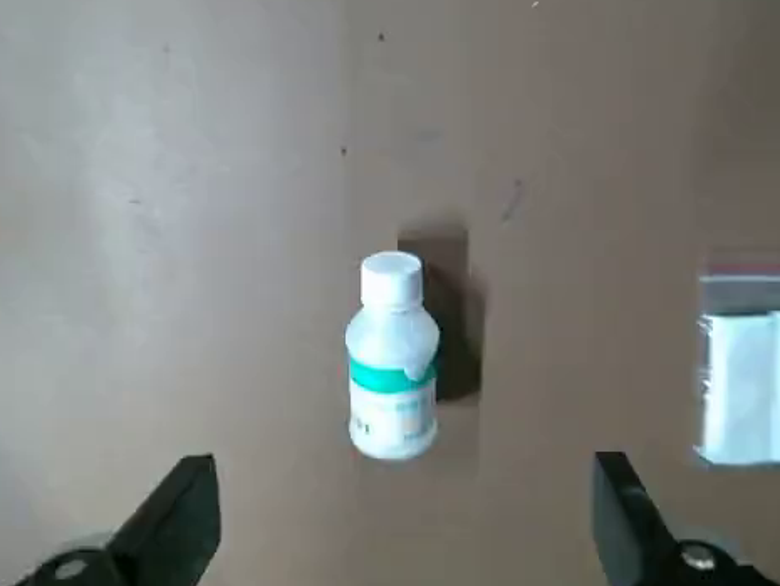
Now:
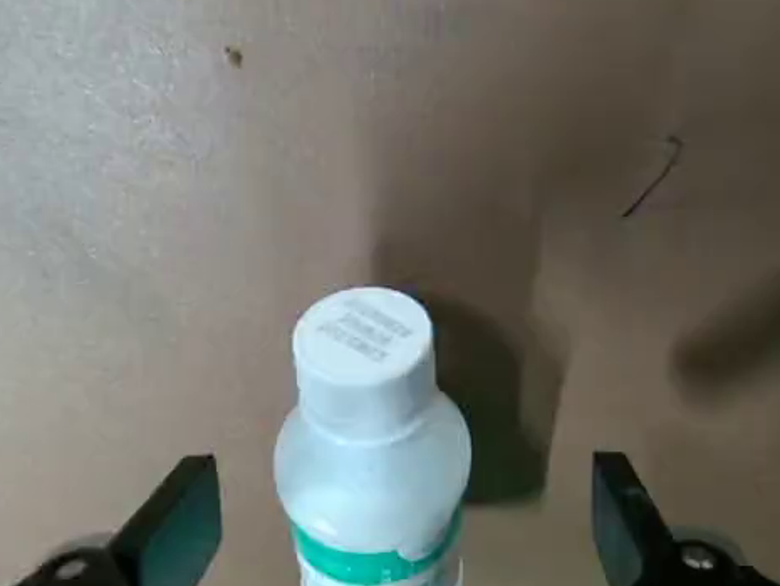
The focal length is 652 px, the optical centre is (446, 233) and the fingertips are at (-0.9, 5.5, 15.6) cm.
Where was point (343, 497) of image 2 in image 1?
[377, 338]
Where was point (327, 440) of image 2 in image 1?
[372, 309]
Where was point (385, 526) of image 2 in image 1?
[397, 353]
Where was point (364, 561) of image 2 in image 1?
[386, 375]
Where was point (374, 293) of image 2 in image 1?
[396, 249]
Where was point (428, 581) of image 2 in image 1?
[418, 401]
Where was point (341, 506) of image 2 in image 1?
[375, 342]
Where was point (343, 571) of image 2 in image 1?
[374, 384]
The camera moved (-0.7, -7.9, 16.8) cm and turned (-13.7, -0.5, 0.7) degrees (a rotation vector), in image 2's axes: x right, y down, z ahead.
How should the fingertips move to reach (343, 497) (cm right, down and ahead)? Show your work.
Same point in image 1: (377, 338)
Lens distortion: small
Corrected for the turn = (377, 338) rotated by (13.7, 0.5, -0.7) degrees = (384, 182)
Disparity in y = 182 − 497 = -315 px
Pixels from centre = 182 − 233 = -51 px
Depth = (focal length × move down − pixels from centre × move ahead) ÷ disparity = (652 × (-7.9) − (-51) × 16.8) ÷ (-315) = (-5150.8 − (-856.8)) ÷ (-315) = -4294 ÷ (-315) = 13.6 cm
Right of the camera = (x − centre x) × depth ÷ focal length = (343 − 446) × 13.6 ÷ 652 = -2.1 cm
Down from the camera = (y − centre y) × depth ÷ focal length = (497 − 233) × 13.6 ÷ 652 = 5.5 cm
Offset = (right, down, depth) − fingertips = (-2.1, 5.5, 13.6) − (-0.9, 5.5, 15.6) = (-1.2, 0.0, -2.0) cm
Between the fingers? yes
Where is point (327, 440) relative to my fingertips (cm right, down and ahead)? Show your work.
Same point in image 1: (372, 309)
Lens distortion: small
Corrected for the turn = (372, 309) rotated by (13.7, 0.5, -0.7) degrees = (378, 153)
Disparity in y = 153 − 440 = -287 px
Pixels from centre = 153 − 233 = -80 px
Depth = (focal length × move down − pixels from centre × move ahead) ÷ disparity = (652 × (-7.9) − (-80) × 16.8) ÷ (-287) = (-5150.8 − (-1344)) ÷ (-287) = -3806.8 ÷ (-287) = 13.3 cm
Right of the camera = (x − centre x) × depth ÷ focal length = (327 − 446) × 13.3 ÷ 652 = -2.4 cm
Down from the camera = (y − centre y) × depth ÷ focal length = (440 − 233) × 13.3 ÷ 652 = 4.2 cm
Offset = (right, down, depth) − fingertips = (-2.4, 4.2, 13.3) − (-0.9, 5.5, 15.6) = (-1.5, -1.3, -2.3) cm
Between the fingers? maybe
